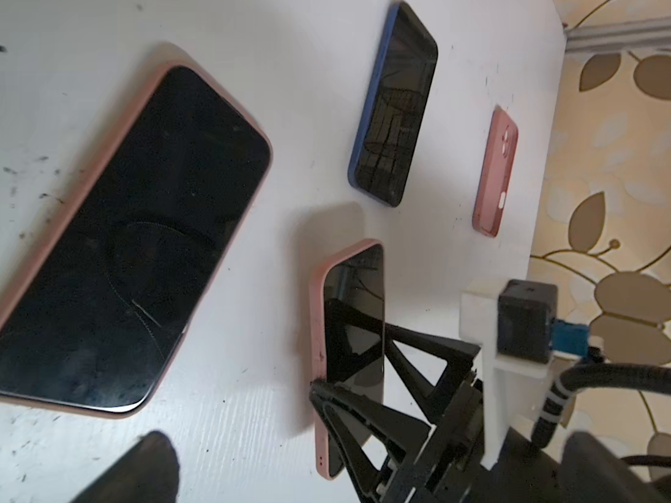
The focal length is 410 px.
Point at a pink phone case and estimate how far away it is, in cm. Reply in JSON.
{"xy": [504, 132], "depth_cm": 54.8}
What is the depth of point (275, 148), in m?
0.253
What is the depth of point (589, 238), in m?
0.757
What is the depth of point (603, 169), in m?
0.764
